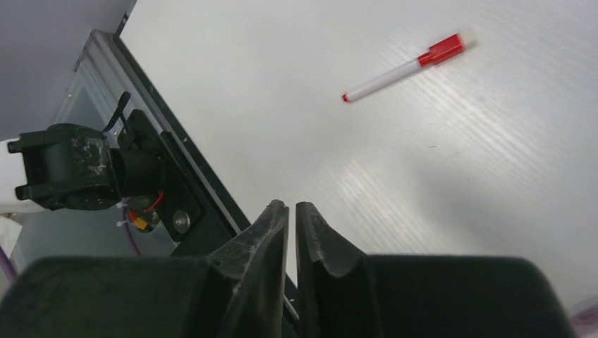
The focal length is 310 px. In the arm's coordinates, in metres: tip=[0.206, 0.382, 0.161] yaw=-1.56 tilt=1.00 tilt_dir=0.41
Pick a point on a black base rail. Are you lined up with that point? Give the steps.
Black base rail: at (180, 191)
Where the gripper would land if lowered vertically: (376, 190)
Gap right in the image ≈ -0.252 m
Gap up in the image ≈ -0.009 m
Image right, in the arm's axes = (cos(yaw), sin(yaw)) = (cos(-1.56), sin(-1.56)) = (0.011, -1.000)
Image up, in the arm's axes = (-sin(yaw), cos(yaw)) = (1.000, 0.011)
Move = gap right · image right + gap up · image up = -0.252 · (0.011, -1.000) + (-0.009) · (1.000, 0.011) = (-0.012, 0.252) m
Goal = tip + move = (0.206, 0.382) + (-0.012, 0.252) = (0.194, 0.634) m
Length of the move = √((-0.012)² + 0.252²) = 0.252 m
Lined up (within 0.02 m)? 0.252 ≥ 0.02, so no
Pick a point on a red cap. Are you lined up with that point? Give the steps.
Red cap: at (440, 49)
Where the gripper would land if lowered vertically: (376, 190)
Gap right in the image ≈ 0.054 m
Gap up in the image ≈ 0.114 m
Image right, in the arm's axes = (cos(yaw), sin(yaw)) = (cos(-1.56), sin(-1.56)) = (0.011, -1.000)
Image up, in the arm's axes = (-sin(yaw), cos(yaw)) = (1.000, 0.011)
Move = gap right · image right + gap up · image up = 0.054 · (0.011, -1.000) + 0.114 · (1.000, 0.011) = (0.115, -0.053) m
Goal = tip + move = (0.206, 0.382) + (0.115, -0.053) = (0.321, 0.329) m
Length of the move = √(0.115² + (-0.053)²) = 0.127 m
Lined up (within 0.02 m)? 0.127 ≥ 0.02, so no
